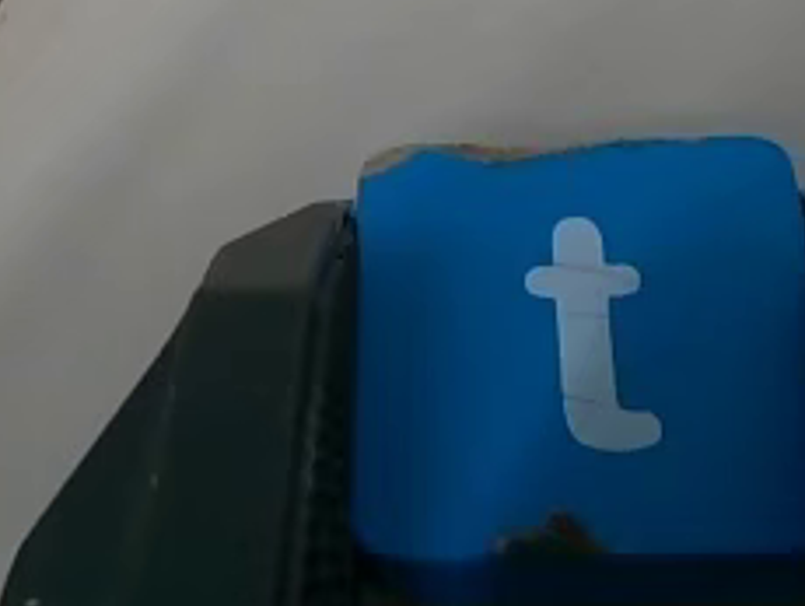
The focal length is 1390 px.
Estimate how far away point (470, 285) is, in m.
0.090
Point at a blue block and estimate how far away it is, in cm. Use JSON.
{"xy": [589, 366], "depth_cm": 8.5}
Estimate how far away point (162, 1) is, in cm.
11.2
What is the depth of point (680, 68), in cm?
10.6
